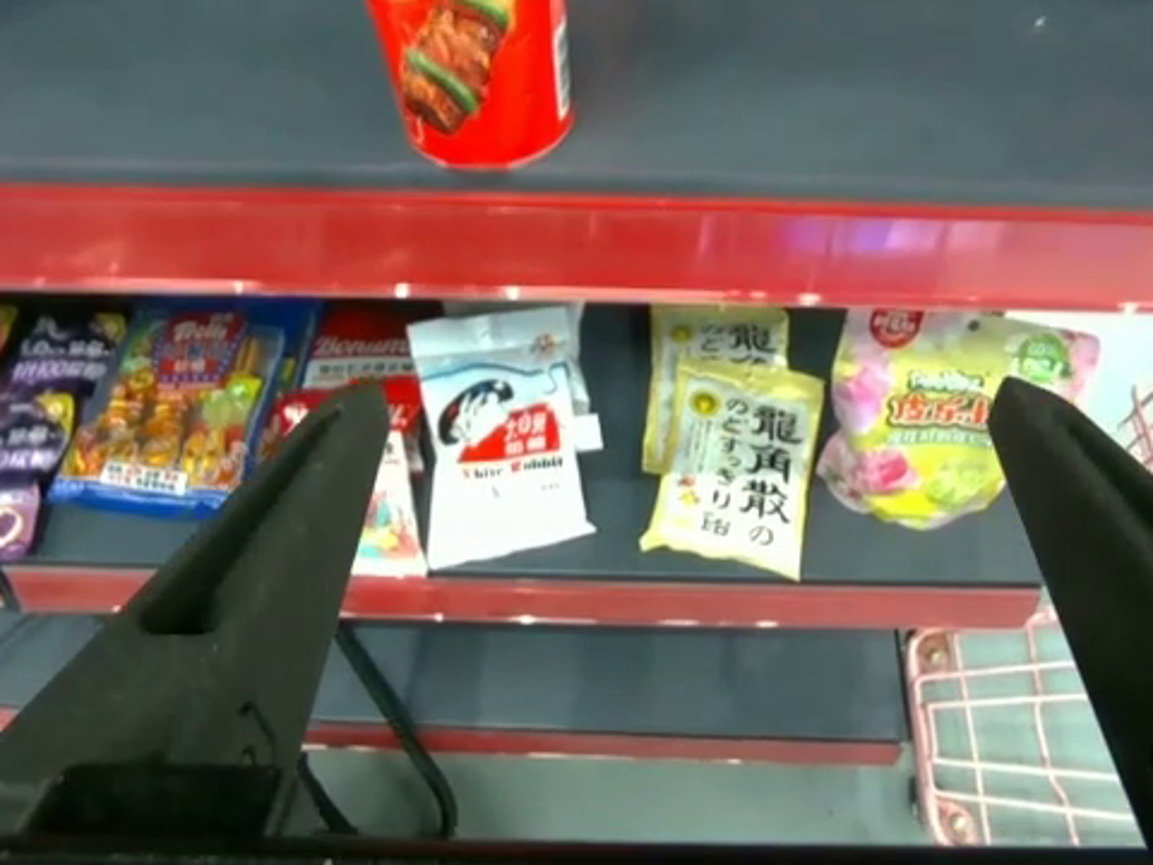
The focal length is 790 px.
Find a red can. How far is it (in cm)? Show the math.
Pixel: (472, 58)
Opposite edges: (392, 84), (568, 84)
Apparent size = 568 - 392 = 176 px
Real size ≈ 6.0 cm
Depth = focal length * real size / apparent size = 790 * 6.0 / 176 = 26.9 cm
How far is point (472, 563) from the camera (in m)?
0.665
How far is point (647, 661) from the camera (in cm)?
103.0
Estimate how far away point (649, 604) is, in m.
0.675
